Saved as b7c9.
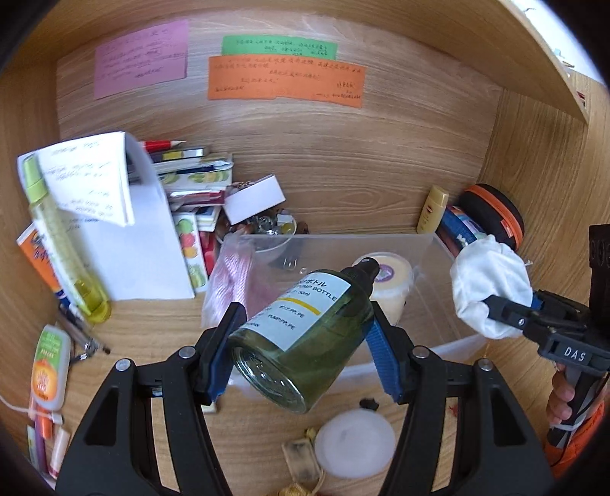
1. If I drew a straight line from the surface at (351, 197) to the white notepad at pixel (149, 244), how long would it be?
30.4 centimetres.
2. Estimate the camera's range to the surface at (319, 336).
7.5 centimetres.
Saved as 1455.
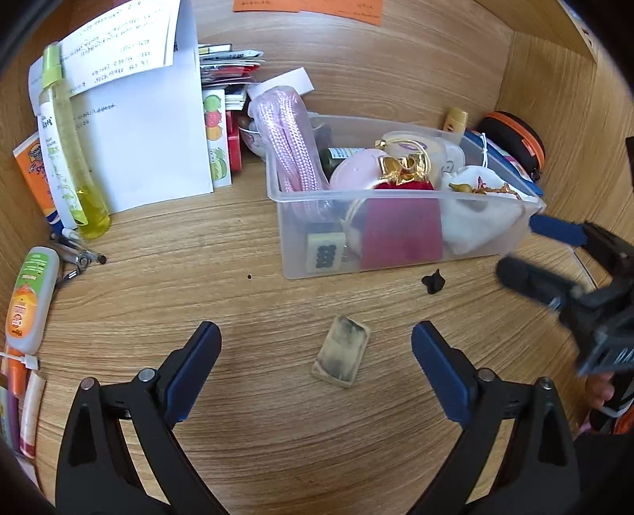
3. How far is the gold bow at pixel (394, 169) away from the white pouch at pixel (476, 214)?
7.1 centimetres.
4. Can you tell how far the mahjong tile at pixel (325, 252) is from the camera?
15.6 centimetres.
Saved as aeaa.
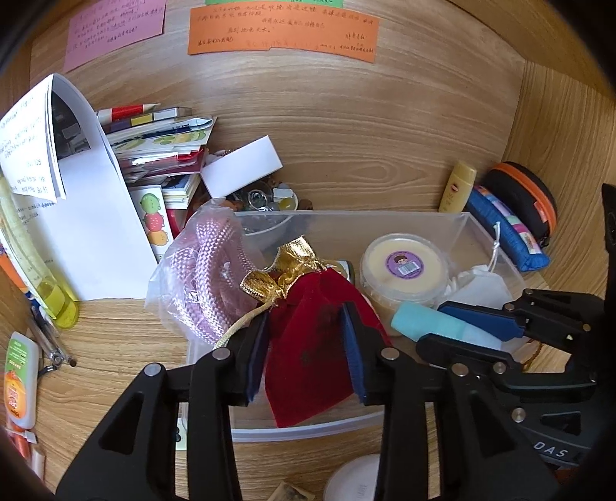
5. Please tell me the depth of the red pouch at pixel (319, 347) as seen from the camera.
10.0 centimetres.
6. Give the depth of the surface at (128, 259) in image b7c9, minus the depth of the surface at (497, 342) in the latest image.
11.7 centimetres.
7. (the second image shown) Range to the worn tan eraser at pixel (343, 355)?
12.6 centimetres.
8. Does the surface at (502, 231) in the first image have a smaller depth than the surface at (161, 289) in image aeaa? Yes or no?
No.
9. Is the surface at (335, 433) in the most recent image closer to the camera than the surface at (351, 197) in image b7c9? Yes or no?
Yes.
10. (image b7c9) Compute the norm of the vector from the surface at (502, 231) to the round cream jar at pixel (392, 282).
27.2 centimetres.
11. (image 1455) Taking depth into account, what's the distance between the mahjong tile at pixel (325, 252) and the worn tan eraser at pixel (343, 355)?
6.5 centimetres.
